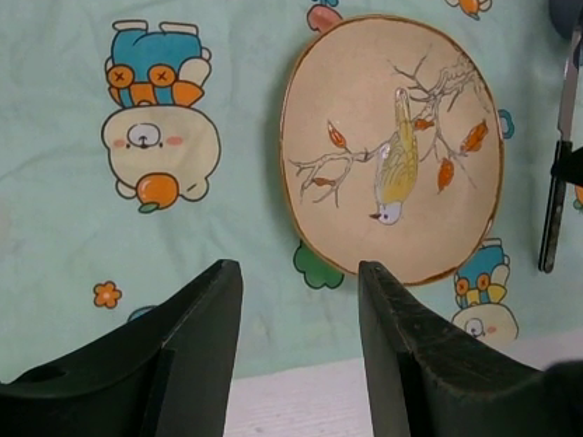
Query: How far away from the viewer does the point at [508, 16] sit in cm?
Result: Around 47.2 centimeters
Query: Tell me how far into the scene the point at [259, 55] sits, measured from the camera. (Unit: cm)
Result: Around 37.4 centimeters
Query: What's the camera's distance to the point at [446, 118] in cm?
Result: Around 43.2 centimeters
